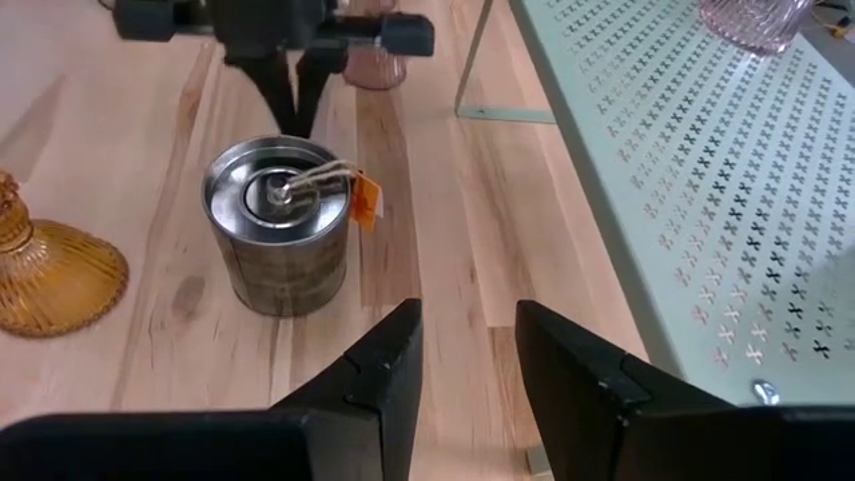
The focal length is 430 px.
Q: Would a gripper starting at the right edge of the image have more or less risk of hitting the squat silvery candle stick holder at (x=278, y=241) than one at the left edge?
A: less
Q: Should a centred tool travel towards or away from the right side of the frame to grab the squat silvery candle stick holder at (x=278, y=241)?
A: away from
